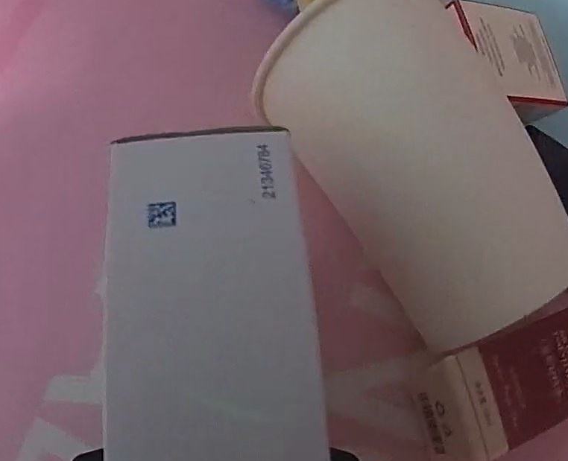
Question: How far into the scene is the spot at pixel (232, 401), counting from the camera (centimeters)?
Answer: 6.7 cm

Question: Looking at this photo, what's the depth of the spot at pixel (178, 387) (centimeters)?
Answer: 6.7 cm

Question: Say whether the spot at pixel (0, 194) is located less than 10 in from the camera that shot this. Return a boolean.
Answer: true

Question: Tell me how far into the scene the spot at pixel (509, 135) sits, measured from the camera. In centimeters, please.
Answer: 10.4 cm

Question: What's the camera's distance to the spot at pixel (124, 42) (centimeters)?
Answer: 18.6 cm

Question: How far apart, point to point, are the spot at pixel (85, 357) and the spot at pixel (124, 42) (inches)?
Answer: 5.5 in

